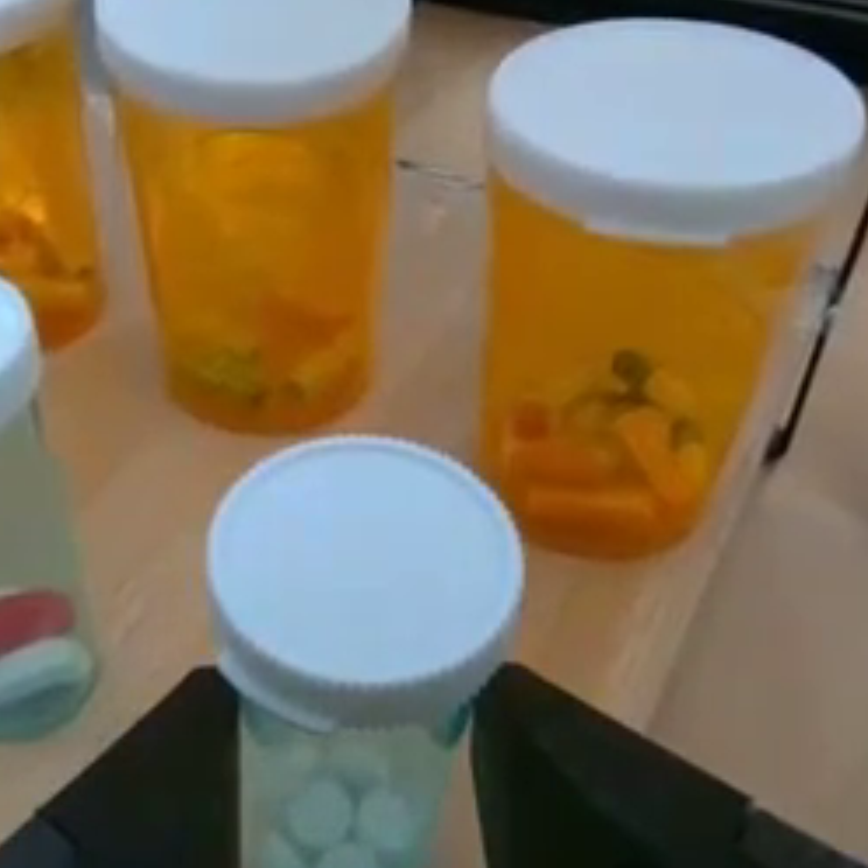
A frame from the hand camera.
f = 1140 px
Planning a pinch grasp: is the white cap located at x=365, y=558 narrower than the 54 millimeters finger gap? Answer: Yes.
How far is the white cap located at x=365, y=558 from me, looking through this camera? Roughly is fine. Answer: The depth of the white cap located at x=365, y=558 is 94 millimeters.
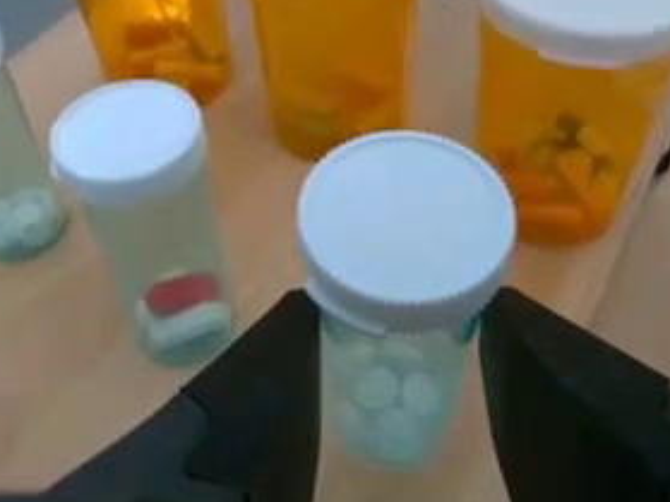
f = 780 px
How far is the white cap located at x=407, y=214 from me, looking through this camera? Roughly is fine. Answer: The depth of the white cap located at x=407, y=214 is 94 millimeters.
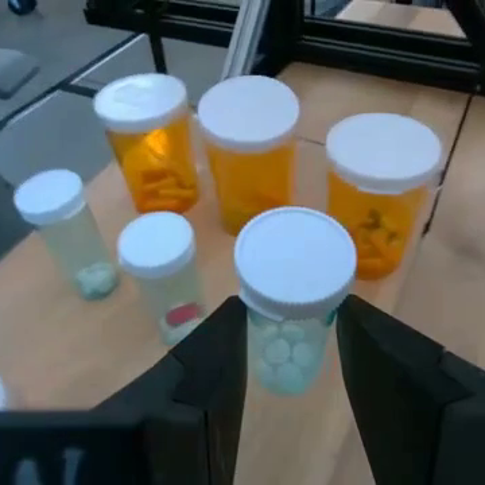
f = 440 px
How far is the white cap located at x=295, y=253 from me, looking through this camera? Roughly is fine. Answer: The depth of the white cap located at x=295, y=253 is 95 millimeters.
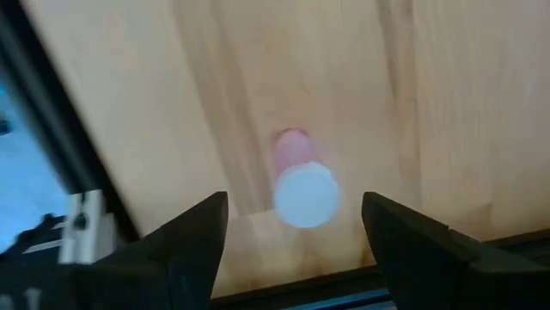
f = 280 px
How far is the white cap from me, looking through this camera? Roughly is fine. Answer: The depth of the white cap is 110 millimeters.
